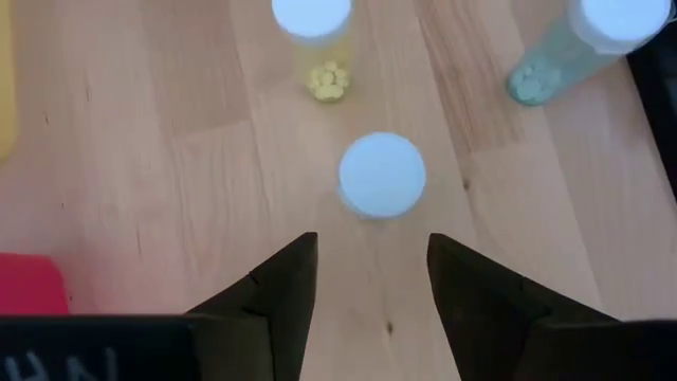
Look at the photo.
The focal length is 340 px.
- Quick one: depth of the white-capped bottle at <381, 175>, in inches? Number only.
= 4
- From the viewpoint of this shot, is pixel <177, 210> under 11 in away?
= Yes.
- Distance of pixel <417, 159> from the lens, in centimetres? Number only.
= 10
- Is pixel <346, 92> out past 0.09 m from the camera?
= Yes.
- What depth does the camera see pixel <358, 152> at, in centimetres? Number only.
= 10
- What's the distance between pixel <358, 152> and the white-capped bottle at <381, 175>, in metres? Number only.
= 0.01
